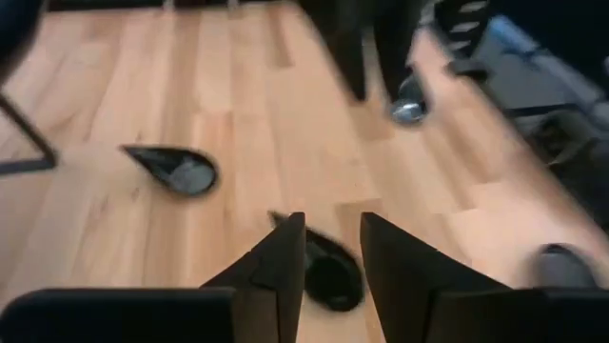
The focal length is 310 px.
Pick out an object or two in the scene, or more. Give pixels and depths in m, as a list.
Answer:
- teardrop plate (327, 276): 0.238 m

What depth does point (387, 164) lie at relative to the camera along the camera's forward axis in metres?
0.322

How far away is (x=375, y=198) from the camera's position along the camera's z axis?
29.4cm

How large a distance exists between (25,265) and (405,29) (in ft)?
1.060

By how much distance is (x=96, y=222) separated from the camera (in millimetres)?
267

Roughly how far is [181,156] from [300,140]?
12.3cm

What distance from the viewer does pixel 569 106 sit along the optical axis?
5.651ft

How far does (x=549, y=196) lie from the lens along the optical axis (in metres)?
0.303

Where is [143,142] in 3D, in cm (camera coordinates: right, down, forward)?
(-17.5, -3.4, 32.9)

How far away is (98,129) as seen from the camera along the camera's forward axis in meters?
0.338

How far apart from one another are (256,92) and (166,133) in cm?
11.9

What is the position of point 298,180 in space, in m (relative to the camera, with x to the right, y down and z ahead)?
(-0.008, 0.006, 0.304)

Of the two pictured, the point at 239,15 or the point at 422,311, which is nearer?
the point at 422,311

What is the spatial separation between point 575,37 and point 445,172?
2.185 meters

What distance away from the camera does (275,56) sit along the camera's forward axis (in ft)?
1.445

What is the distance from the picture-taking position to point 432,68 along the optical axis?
43.7 centimetres

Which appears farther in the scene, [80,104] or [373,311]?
[80,104]

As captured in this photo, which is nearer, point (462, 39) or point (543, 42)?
point (462, 39)
